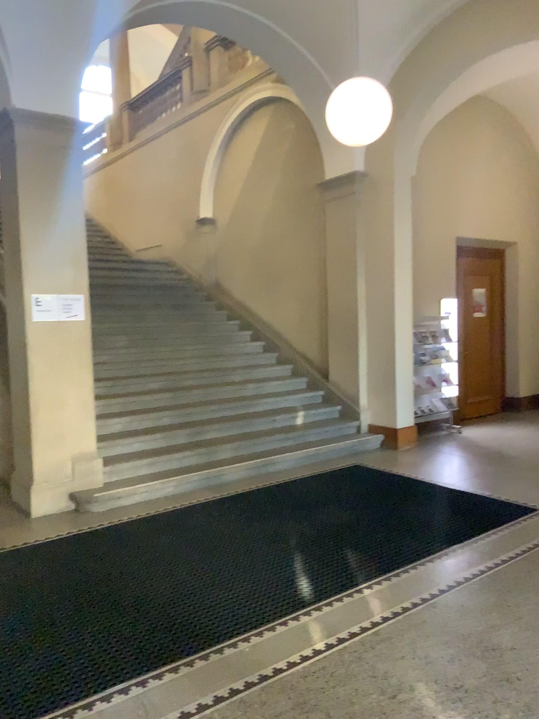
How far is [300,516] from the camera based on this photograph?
468 centimetres

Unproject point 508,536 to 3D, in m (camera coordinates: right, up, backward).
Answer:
(1.65, -1.27, -4.11)

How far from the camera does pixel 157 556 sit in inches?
156

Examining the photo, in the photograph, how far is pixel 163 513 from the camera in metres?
4.87

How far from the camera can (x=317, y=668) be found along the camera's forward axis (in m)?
2.68

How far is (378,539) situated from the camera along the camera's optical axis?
13.6 feet

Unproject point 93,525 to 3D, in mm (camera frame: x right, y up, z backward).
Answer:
(-1355, -1339, -4609)

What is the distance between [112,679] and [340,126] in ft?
13.0

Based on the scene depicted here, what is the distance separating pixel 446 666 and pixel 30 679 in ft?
6.00

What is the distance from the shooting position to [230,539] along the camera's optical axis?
424 centimetres

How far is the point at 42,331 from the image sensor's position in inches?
196

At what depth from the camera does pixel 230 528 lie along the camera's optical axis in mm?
4473

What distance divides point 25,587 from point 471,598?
2.57 m

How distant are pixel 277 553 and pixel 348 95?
3386 millimetres

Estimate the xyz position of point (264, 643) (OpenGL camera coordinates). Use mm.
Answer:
(-21, -1408, -2887)

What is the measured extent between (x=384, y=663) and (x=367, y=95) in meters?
3.84

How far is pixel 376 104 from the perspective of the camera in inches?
180
